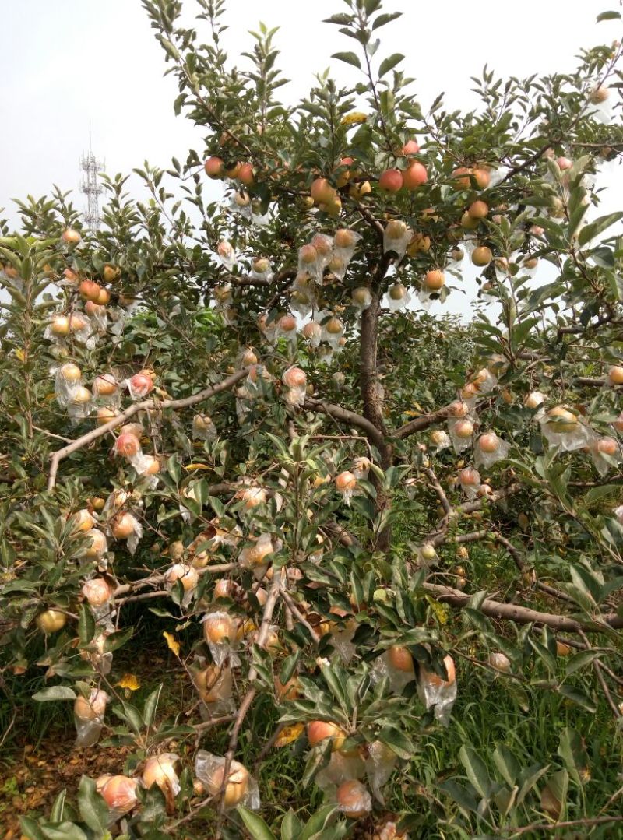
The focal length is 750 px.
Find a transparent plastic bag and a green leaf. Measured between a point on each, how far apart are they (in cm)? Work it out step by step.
Transparent plastic bag: at (438, 690), depth ≈ 157.6 cm
Green leaf: at (93, 806), depth ≈ 122.8 cm
Offset in the image plane ≈ 62.5 cm
Depth offset = 157.6 − 122.8 = 34.8 cm
Distance = √(offset in the image plane² + depth offset²) = √(62.5² + 34.8²) = 71.5 cm
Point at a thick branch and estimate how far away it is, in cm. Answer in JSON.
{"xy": [130, 413], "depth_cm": 221.1}
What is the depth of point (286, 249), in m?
3.093
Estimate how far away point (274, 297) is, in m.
2.990
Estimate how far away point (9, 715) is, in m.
2.761
